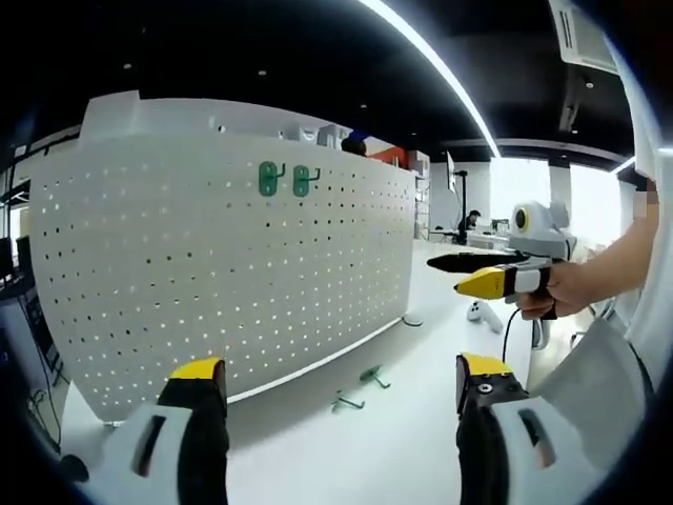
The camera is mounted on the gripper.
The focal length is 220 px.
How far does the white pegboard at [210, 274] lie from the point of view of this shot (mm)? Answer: 231
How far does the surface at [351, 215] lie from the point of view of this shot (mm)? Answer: 372
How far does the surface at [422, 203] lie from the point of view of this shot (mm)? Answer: 4333
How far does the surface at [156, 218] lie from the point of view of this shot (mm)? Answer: 175
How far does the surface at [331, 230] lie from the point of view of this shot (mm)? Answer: 347
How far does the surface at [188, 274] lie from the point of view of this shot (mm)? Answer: 212
